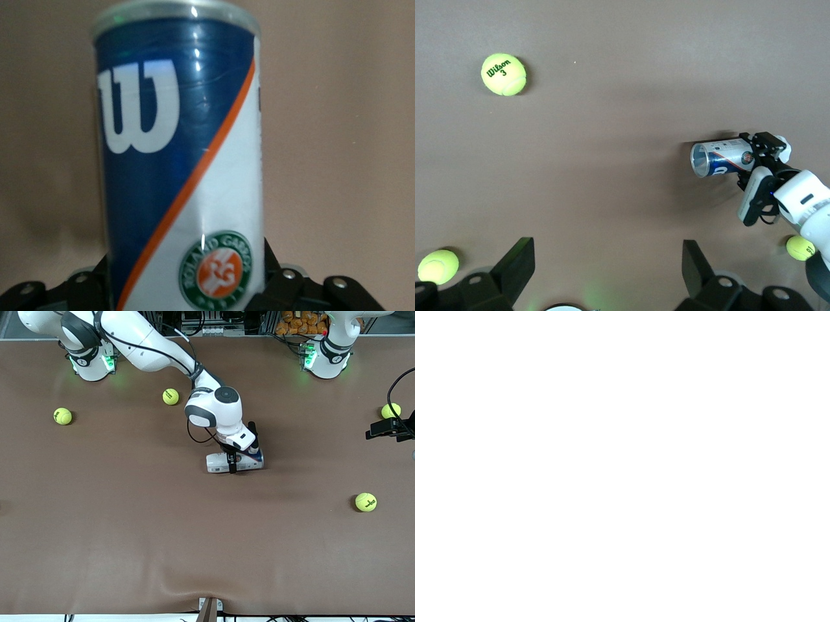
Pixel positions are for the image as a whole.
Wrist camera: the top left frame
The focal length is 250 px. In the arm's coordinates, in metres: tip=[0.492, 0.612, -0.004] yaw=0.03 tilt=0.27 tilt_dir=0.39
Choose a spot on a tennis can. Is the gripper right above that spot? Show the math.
Tennis can: at (176, 162)
Going straight down, the gripper lands at: (190, 243)
Gap right in the picture ≈ -0.019 m
Gap up in the picture ≈ 0.060 m
Picture right, in the arm's axes = (cos(yaw), sin(yaw)) = (cos(0.03), sin(0.03)) = (1.000, 0.030)
Picture up, in the arm's axes = (-sin(yaw), cos(yaw)) = (-0.030, 1.000)
Move = gap right × picture right + gap up × picture up = -0.019 × (1.000, 0.030) + 0.060 × (-0.030, 1.000) = (-0.021, 0.059) m
New position = tip + move = (0.492, 0.612) + (-0.021, 0.059) = (0.471, 0.671) m
Distance to move = √((-0.021)² + 0.059²) = 0.063 m
Lined up (within 0.02 m)? 0.063 ≥ 0.02, so no
